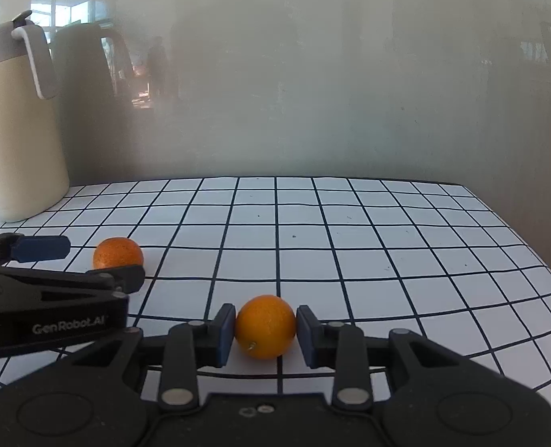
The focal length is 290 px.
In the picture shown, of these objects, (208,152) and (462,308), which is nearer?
(462,308)

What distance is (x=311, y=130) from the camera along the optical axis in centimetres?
39.9

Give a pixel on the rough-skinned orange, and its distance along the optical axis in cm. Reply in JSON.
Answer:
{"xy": [117, 252], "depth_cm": 19.5}

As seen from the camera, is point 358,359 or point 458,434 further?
point 358,359

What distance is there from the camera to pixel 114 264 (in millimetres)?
193

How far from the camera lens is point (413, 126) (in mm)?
393

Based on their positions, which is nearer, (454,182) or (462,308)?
(462,308)

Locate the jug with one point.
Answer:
(13, 142)

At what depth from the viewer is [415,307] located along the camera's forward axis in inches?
7.15

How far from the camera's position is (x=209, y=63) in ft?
1.153

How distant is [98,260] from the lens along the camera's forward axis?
190mm

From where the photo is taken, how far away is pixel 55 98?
1.147 feet

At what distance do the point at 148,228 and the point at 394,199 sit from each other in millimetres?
267

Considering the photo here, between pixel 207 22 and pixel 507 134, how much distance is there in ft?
1.652

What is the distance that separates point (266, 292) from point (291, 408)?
5.80 inches

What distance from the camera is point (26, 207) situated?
0.293 m

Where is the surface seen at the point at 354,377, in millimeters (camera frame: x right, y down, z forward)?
(19, 36, 63)

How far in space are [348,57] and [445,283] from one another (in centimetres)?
30.8

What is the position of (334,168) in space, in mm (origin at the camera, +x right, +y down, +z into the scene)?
(85, -80, 424)
